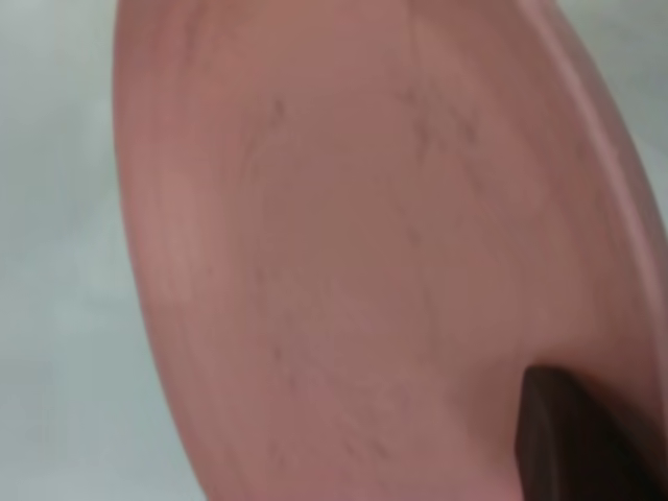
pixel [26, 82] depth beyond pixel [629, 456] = 26.6 centimetres
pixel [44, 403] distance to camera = 30.0 centimetres
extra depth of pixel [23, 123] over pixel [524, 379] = 22.9 centimetres
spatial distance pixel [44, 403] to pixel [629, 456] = 27.4 centimetres
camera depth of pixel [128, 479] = 28.0 centimetres
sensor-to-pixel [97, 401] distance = 29.4 centimetres
